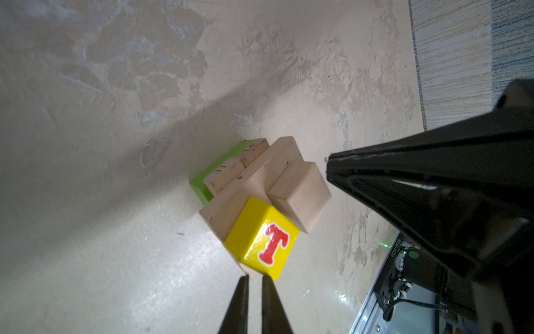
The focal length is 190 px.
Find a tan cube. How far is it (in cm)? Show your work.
Pixel: (301, 196)
Edge pixels: (283, 174), (323, 210)
Apparent size = sqrt((323 - 283)**2 + (210 - 174)**2) = 54 px
Physical size ~ 3.3 cm
Distance from the camera = focal length * physical size / apparent size = 190 * 3.3 / 54 = 11.6 cm
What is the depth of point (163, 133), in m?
0.136
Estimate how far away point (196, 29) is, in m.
0.145
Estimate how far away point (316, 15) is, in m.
0.221
